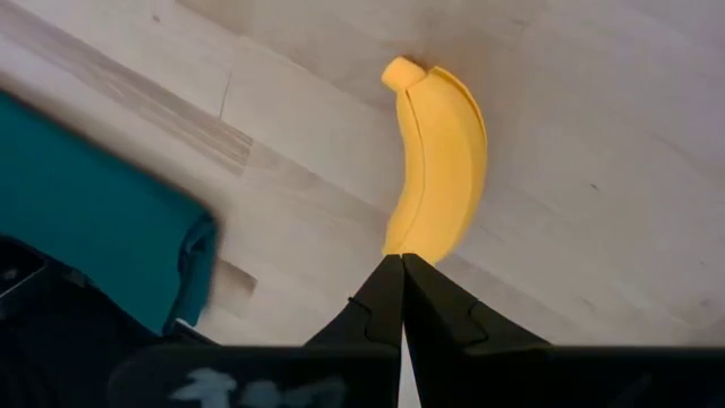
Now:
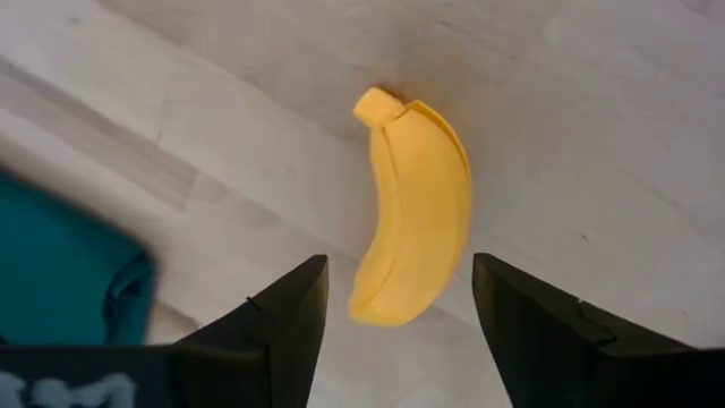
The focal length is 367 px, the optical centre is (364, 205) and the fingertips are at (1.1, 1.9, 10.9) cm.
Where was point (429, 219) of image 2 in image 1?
[449, 168]
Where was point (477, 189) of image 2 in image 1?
[494, 146]
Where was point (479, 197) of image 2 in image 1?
[496, 153]
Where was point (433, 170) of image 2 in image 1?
[450, 125]
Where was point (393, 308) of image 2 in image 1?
[421, 247]
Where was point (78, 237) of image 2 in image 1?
[157, 199]
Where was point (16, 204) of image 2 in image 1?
[108, 173]
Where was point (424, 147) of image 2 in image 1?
[442, 106]
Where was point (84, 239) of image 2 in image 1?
[161, 201]
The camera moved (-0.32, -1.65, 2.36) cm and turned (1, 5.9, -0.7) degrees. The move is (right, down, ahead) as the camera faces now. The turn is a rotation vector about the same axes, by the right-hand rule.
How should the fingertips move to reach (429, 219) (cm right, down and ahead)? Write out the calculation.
Match in image 1: (449, 168)
Lens distortion: small
Without the rotation = (449, 168) rotated by (-1, -5.9, 0.7) degrees = (410, 176)
Disparity in y = 176 − 219 = -43 px
Pixels from centre = 176 − 205 = -29 px
Depth = (focal length × move down − pixels from centre × move ahead) / disparity = (367 × (-1.65) − (-29) × 2.36) / (-43) = (-605.55 − (-68.44)) / (-43) = -537.11 / (-43) = 12.5 cm
Right of the camera = (x − centre x) × depth / focal length = (429 − 364) × 12.5 / 367 = 2.2 cm
Down from the camera = (y − centre y) × depth / focal length = (219 − 205) × 12.5 / 367 = 0.5 cm
Offset = (right, down, depth) − fingertips = (2.2, 0.5, 12.5) − (1.1, 1.9, 10.9) = (1.1, -1.4, 1.6) cm
Between the fingers? no
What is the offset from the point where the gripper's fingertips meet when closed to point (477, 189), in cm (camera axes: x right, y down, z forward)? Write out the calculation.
Match in image 1: (494, 146)
Lens distortion: small
Without the rotation = (494, 146) rotated by (-1, -5.9, 0.7) degrees = (453, 156)
Disparity in y = 156 − 189 = -33 px
Pixels from centre = 156 − 205 = -49 px
Depth = (focal length × move down − pixels from centre × move ahead) / disparity = (367 × (-1.65) − (-49) × 2.36) / (-33) = (-605.55 − (-115.64)) / (-33) = -489.91 / (-33) = 14.8 cm
Right of the camera = (x − centre x) × depth / focal length = (477 − 364) × 14.8 / 367 = 4.6 cm
Down from the camera = (y − centre y) × depth / focal length = (189 − 205) × 14.8 / 367 = -0.6 cm
Offset = (right, down, depth) − fingertips = (4.6, -0.6, 14.8) − (1.1, 1.9, 10.9) = (3.5, -2.5, 3.9) cm
Between the fingers? no
